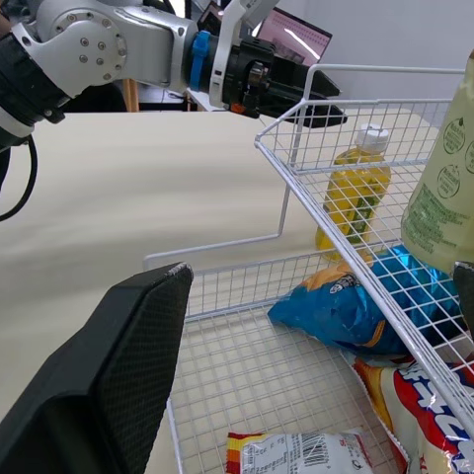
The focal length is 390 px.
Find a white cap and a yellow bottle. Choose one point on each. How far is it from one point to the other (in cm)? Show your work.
White cap: at (373, 138), depth ≈ 35.8 cm
Yellow bottle: at (355, 192), depth ≈ 37.2 cm
Offset in the image plane ≈ 5.0 cm
Depth offset = 37.2 − 35.8 = 1.4 cm
Distance = √(offset in the image plane² + depth offset²) = √(5.0² + 1.4²) = 5.2 cm
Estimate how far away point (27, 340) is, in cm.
30.3
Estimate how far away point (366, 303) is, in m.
0.25
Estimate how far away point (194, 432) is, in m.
0.27
